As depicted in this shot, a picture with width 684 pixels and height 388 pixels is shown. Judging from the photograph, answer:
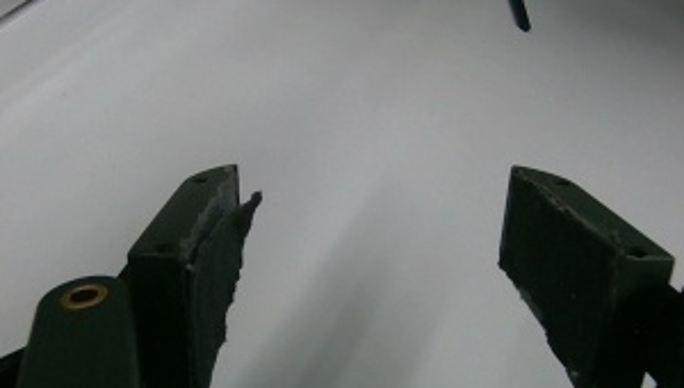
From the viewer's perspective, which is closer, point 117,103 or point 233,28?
point 117,103

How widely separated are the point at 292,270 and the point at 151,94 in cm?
9.5

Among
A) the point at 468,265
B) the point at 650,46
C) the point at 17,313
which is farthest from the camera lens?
the point at 650,46

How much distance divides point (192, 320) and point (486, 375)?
12.1 cm

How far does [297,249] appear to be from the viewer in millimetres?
175

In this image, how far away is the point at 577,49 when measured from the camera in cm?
25.6

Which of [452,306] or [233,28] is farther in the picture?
[233,28]

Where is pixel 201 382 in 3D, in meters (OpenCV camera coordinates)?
(-0.021, 0.029, 0.076)

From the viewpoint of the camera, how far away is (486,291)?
0.585 feet

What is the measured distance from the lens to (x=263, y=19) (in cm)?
23.1

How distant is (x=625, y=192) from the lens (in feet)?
0.69

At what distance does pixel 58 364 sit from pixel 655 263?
7.8 cm

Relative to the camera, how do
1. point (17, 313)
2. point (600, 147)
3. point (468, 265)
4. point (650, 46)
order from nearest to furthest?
point (17, 313), point (468, 265), point (600, 147), point (650, 46)

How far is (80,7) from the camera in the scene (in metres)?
0.22

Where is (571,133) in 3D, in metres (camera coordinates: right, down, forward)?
(0.103, -0.027, 0.224)

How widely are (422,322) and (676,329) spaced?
0.348 ft

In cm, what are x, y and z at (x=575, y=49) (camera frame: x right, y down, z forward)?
(12.1, -7.5, 25.5)

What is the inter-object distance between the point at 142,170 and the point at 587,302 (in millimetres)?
155

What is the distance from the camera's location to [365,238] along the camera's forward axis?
0.596 ft

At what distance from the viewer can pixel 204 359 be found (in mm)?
77

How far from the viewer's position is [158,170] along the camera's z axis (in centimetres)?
18.3

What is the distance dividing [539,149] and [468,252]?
0.211ft
